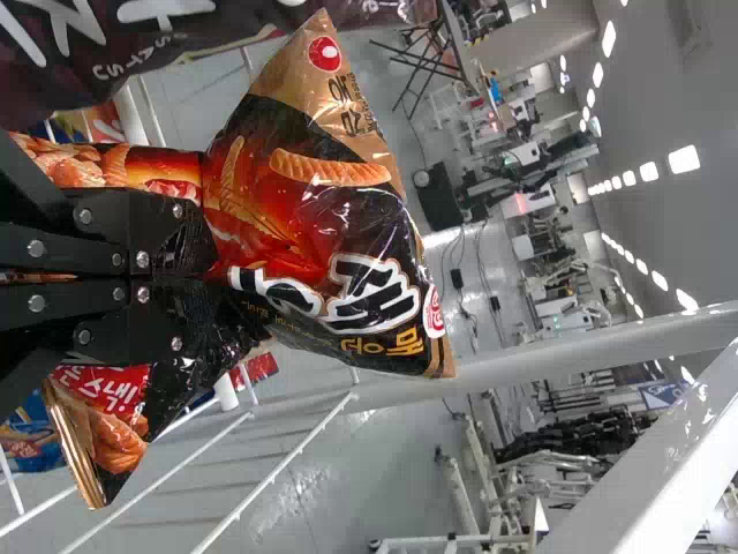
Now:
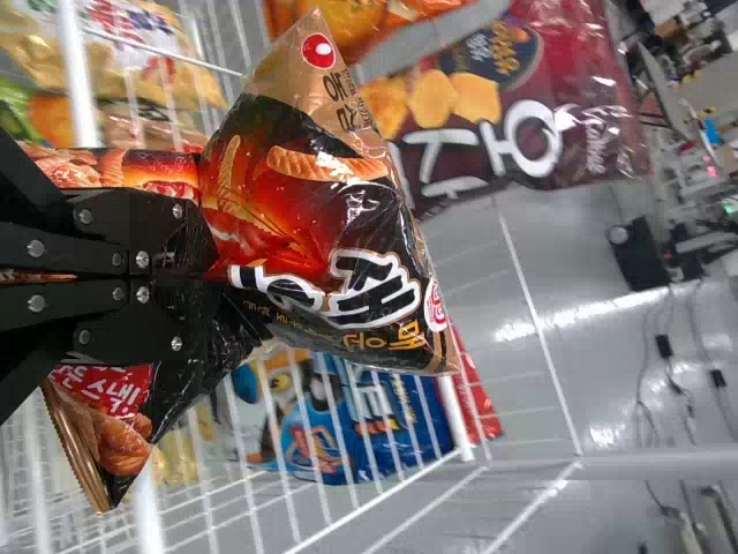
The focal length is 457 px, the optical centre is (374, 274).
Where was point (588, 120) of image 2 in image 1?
out of view
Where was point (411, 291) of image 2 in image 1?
moved
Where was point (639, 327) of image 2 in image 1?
[438, 263]
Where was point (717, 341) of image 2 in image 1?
[496, 273]
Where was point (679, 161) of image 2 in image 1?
[471, 114]
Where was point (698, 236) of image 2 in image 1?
[484, 181]
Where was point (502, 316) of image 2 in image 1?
hidden
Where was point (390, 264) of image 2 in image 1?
moved
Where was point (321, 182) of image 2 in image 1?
moved
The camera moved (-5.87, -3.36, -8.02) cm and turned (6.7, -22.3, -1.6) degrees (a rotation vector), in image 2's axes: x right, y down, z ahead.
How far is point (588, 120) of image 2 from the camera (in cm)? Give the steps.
Match in image 1: out of view, so can't triangulate
Depth ≈ 29.2 cm
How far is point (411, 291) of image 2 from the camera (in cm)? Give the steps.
Match in image 1: it moved, so can't triangulate
Depth ≈ 17.9 cm
